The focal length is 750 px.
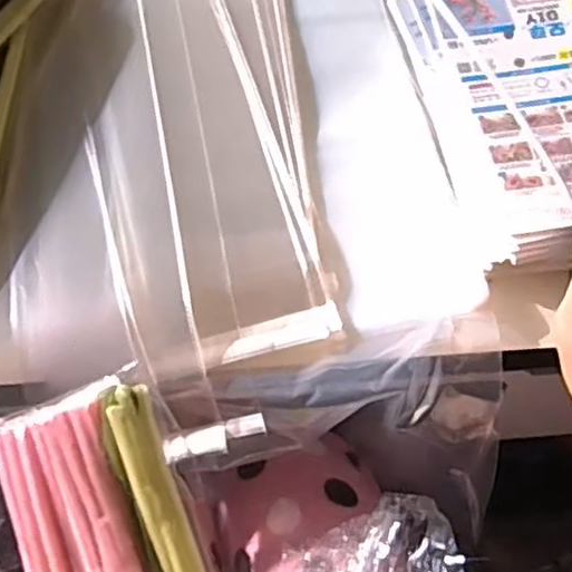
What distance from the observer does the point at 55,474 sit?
0.319 meters

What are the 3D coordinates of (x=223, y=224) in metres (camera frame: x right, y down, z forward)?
(-0.045, -0.044, 0.566)

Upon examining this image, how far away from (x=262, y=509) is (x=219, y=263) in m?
0.187

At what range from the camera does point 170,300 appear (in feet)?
1.711

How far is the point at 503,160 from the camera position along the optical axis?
532mm

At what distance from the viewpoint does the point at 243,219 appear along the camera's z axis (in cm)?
57.8

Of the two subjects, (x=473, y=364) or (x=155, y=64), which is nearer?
(x=473, y=364)

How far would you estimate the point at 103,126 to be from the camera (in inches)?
24.29

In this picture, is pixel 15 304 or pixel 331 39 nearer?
pixel 15 304

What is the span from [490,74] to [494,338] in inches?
8.38

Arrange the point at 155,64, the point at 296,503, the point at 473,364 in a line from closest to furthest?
the point at 473,364 < the point at 296,503 < the point at 155,64

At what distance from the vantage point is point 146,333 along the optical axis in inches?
20.28

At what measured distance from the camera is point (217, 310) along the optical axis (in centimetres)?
52.3

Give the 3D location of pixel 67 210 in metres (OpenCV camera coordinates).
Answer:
(-0.159, -0.055, 0.578)

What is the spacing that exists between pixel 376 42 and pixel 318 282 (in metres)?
0.268

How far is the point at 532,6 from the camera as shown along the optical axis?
2.015 feet

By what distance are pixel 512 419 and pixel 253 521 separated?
262mm

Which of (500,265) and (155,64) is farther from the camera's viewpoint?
(155,64)

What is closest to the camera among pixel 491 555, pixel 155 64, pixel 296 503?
pixel 296 503

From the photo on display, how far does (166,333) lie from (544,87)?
0.337 m

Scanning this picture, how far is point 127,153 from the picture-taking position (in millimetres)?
600

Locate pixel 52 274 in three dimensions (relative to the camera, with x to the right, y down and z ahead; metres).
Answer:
(-0.162, -0.007, 0.549)

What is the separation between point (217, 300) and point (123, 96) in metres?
0.209
